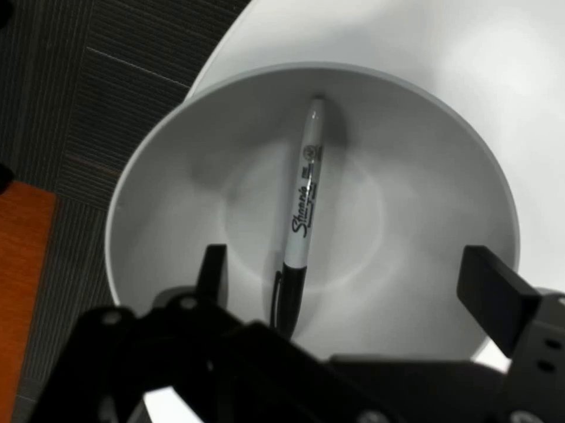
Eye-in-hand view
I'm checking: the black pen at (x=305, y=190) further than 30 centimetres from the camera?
No
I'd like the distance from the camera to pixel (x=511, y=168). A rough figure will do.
23 centimetres
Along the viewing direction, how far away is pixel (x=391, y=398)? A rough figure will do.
9 centimetres
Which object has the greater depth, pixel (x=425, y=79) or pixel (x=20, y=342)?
Pixel (x=20, y=342)
